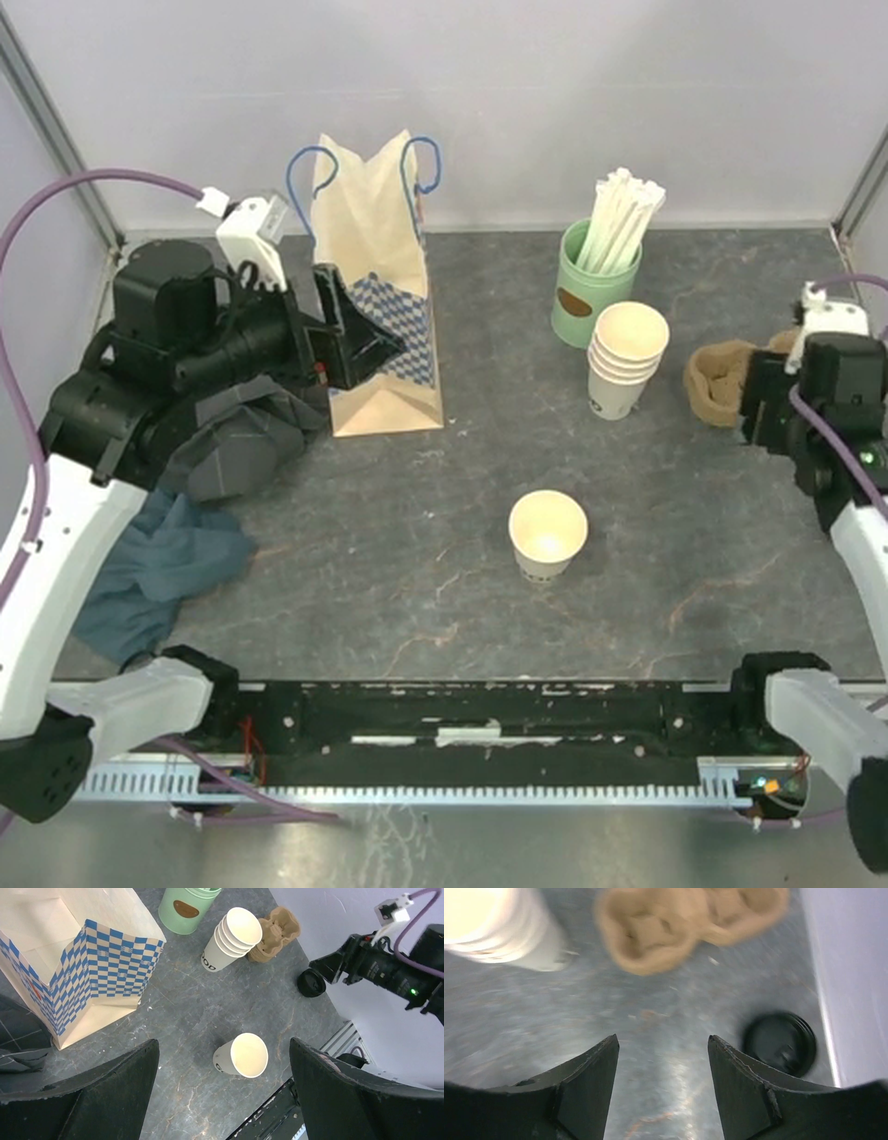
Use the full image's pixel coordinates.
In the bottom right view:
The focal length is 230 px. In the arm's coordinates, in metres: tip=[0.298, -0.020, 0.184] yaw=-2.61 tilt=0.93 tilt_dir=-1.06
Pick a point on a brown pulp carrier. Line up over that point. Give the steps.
Brown pulp carrier: pixel (679, 924)
Going straight down, the gripper lands at: (660, 1030)
Offset right in the image ≈ 0.022 m
Offset up in the image ≈ 0.126 m
Image right, in the arm's axes = (cos(yaw), sin(yaw)) = (cos(-2.61), sin(-2.61)) = (-0.862, -0.507)
Image up, in the arm's axes = (-sin(yaw), cos(yaw)) = (0.507, -0.862)
Move = offset right × image right + offset up × image up = 0.022 × (-0.862, -0.507) + 0.126 × (0.507, -0.862) = (0.045, -0.120) m
Target = tip + move = (0.298, -0.020) + (0.045, -0.120) = (0.343, -0.140) m
Length of the move = √(0.045² + (-0.120)²) = 0.128 m
Lined up before the move (within 0.02 m)? 0.128 ≥ 0.02, so no
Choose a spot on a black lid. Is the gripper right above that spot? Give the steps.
Black lid: pixel (778, 1043)
Going straight down, the gripper lands at: (660, 1030)
Offset right in the image ≈ 0.159 m
Offset up in the image ≈ -0.017 m
Image right, in the arm's axes = (cos(yaw), sin(yaw)) = (cos(-2.61), sin(-2.61)) = (-0.862, -0.507)
Image up, in the arm's axes = (-sin(yaw), cos(yaw)) = (0.507, -0.862)
Move = offset right × image right + offset up × image up = 0.159 × (-0.862, -0.507) + (-0.017) × (0.507, -0.862) = (-0.146, -0.066) m
Target = tip + move = (0.298, -0.020) + (-0.146, -0.066) = (0.152, -0.086) m
Length of the move = √((-0.146)² + (-0.066)²) = 0.160 m
Lined up (within 0.02 m)? 0.160 ≥ 0.02, so no
